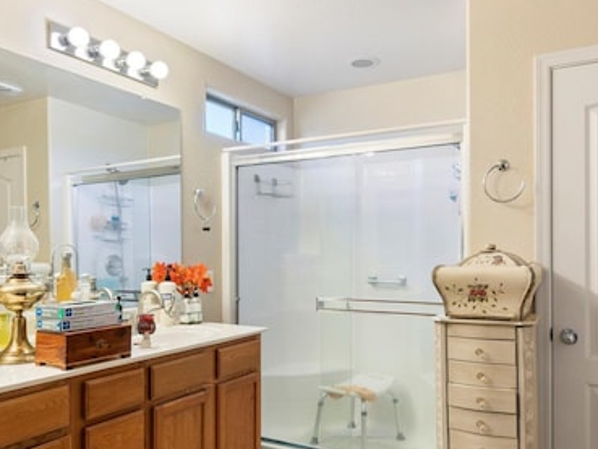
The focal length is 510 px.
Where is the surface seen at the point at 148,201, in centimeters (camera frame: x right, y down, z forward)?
(-79, -11, 268)

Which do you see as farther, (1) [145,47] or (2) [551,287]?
(1) [145,47]

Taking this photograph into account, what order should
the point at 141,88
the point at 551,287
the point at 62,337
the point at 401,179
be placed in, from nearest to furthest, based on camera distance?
the point at 62,337 → the point at 551,287 → the point at 141,88 → the point at 401,179

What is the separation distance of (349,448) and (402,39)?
230 cm

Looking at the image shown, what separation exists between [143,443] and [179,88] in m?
1.87

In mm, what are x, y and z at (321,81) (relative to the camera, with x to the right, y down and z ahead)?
(159, -991, 3629)

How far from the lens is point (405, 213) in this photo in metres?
3.14

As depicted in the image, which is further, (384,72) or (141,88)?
(384,72)

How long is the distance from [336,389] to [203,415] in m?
1.27

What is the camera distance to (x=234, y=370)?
2.30 meters

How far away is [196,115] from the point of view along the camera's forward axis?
298 centimetres

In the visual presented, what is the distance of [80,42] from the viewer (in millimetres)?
2274

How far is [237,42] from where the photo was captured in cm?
291

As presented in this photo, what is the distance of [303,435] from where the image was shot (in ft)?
9.93

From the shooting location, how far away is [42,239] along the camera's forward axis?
2157 millimetres

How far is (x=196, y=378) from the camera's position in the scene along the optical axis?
2075mm

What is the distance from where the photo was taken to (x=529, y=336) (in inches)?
73.1

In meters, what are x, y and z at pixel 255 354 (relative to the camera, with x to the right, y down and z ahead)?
(-0.21, 0.63, 2.45)

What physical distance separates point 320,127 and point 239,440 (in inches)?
94.8

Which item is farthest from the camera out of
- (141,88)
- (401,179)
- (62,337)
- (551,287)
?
(401,179)

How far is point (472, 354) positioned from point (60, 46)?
2.12 m

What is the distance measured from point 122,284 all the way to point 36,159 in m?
0.71

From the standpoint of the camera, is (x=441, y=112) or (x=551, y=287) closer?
(x=551, y=287)
